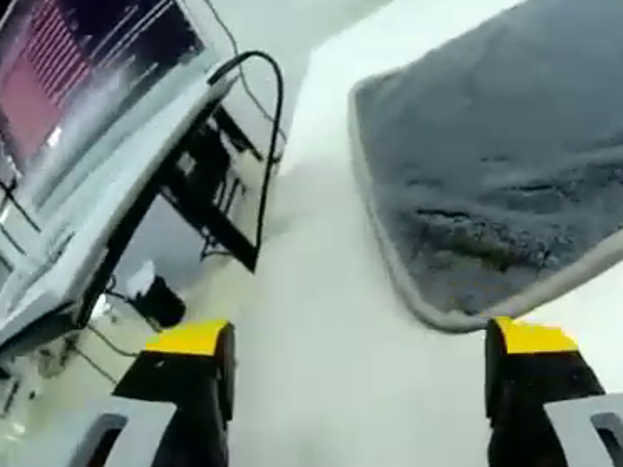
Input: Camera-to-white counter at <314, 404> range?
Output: 152mm.
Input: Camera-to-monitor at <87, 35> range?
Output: 257mm.
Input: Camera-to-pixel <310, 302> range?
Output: 206mm.
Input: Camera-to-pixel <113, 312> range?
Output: 2485mm.
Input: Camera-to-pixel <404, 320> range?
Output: 155mm.
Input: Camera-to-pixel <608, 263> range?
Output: 100mm.
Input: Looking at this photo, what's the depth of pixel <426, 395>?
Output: 122mm.
